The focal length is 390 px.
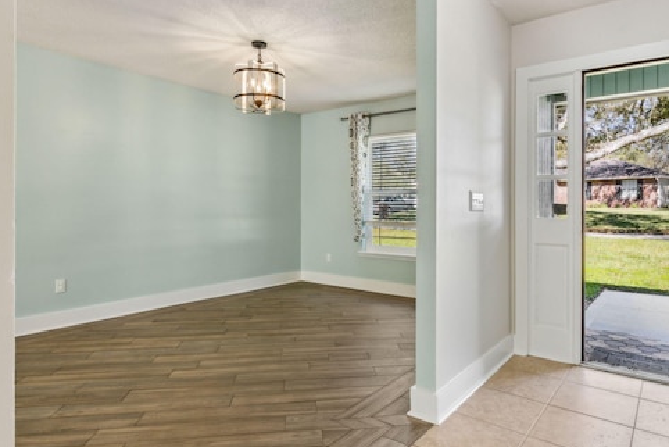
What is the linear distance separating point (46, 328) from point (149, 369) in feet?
5.34

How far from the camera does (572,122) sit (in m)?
2.71

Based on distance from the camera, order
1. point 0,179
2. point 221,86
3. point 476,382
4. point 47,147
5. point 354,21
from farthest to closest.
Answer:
point 221,86, point 47,147, point 354,21, point 476,382, point 0,179

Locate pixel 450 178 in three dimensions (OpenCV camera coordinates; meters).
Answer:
(0.68, -0.26, 2.19)

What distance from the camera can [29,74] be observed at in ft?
12.0

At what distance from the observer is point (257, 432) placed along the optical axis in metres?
2.05

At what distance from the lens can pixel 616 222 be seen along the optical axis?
6848mm

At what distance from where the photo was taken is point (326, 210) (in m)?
5.80

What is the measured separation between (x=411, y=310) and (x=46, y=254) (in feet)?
12.0

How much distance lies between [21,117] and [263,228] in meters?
2.83

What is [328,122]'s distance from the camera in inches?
226

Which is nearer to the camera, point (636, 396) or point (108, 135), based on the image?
point (636, 396)

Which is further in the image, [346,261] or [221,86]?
[346,261]

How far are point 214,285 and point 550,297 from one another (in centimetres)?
385

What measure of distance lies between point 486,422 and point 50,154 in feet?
14.0

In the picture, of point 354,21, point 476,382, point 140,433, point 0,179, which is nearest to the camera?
point 0,179

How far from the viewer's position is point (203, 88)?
479 centimetres

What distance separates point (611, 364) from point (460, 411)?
1.47 metres

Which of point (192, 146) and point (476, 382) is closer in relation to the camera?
point (476, 382)

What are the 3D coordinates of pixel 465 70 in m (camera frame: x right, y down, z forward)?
(0.82, -0.95, 2.32)

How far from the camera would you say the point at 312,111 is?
5863mm

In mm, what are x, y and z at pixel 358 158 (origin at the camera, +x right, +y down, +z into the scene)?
(350, -889, 5276)

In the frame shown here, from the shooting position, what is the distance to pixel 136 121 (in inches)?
172
